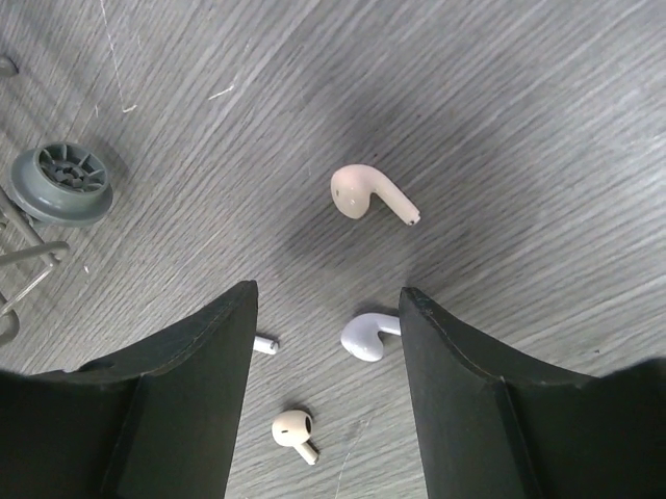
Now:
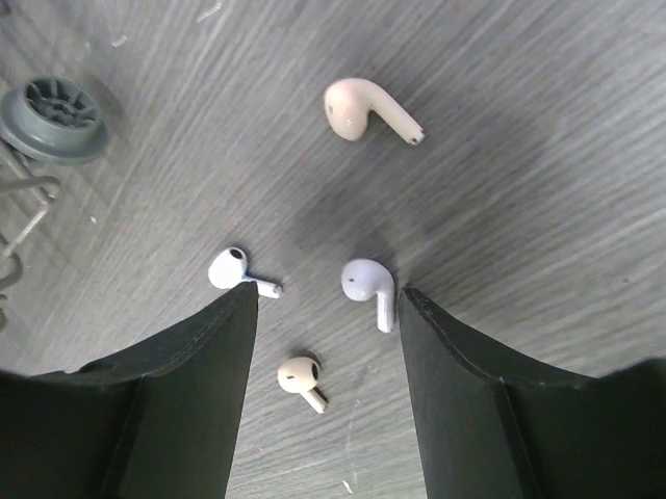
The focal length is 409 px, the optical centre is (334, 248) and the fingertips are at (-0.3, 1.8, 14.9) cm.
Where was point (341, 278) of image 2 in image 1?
[337, 338]
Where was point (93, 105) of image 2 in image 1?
[101, 168]
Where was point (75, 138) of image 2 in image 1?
[83, 201]
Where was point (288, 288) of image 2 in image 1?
[285, 345]
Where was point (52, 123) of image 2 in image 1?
[62, 187]
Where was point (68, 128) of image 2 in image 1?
[77, 192]
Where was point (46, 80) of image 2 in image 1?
[57, 145]
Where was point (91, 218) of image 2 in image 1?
[83, 268]
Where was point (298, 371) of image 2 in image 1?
[291, 424]
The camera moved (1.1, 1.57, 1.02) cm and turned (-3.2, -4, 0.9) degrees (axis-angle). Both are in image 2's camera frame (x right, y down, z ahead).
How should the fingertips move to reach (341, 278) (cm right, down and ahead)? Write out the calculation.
In image 1: (337, 338)
Lens distortion: small
Corrected for the turn = (337, 338) rotated by (3.2, 4, -0.9) degrees = (367, 314)
Parallax in y = 314 - 278 = 36 px
Pixels from centre = 314 - 248 = 66 px
Depth = (focal length * move down - pixels from centre * move ahead) / parallax = (409 * 1.57 - 66 * 1.02) / 36 = (642.13 - 67.32) / 36 = 574.81 / 36 = 16.0 cm
Right of the camera = (x - centre x) * depth / focal length = (341 - 334) * 16.0 / 409 = 0.3 cm
Down from the camera = (y - centre y) * depth / focal length = (278 - 248) * 16.0 / 409 = 1.2 cm
Offset = (right, down, depth) - fingertips = (0.3, 1.2, 16.0) - (-0.3, 1.8, 14.9) = (0.6, -0.6, 1.1) cm
Is that point where the fingertips would close? maybe
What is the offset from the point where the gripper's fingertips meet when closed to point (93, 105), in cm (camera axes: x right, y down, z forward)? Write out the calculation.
In image 1: (101, 168)
Lens distortion: small
Corrected for the turn = (101, 168) rotated by (3.2, 4, -0.9) degrees = (134, 151)
Parallax in y = 151 - 105 = 46 px
Pixels from centre = 151 - 248 = -97 px
Depth = (focal length * move down - pixels from centre * move ahead) / parallax = (409 * 1.57 - (-97) * 1.02) / 46 = (642.13 - (-98.94)) / 46 = 741.07 / 46 = 16.1 cm
Right of the camera = (x - centre x) * depth / focal length = (93 - 334) * 16.1 / 409 = -9.5 cm
Down from the camera = (y - centre y) * depth / focal length = (105 - 248) * 16.1 / 409 = -5.6 cm
Offset = (right, down, depth) - fingertips = (-9.5, -5.6, 16.1) - (-0.3, 1.8, 14.9) = (-9.2, -7.4, 1.2) cm
Is that point where the fingertips would close? no
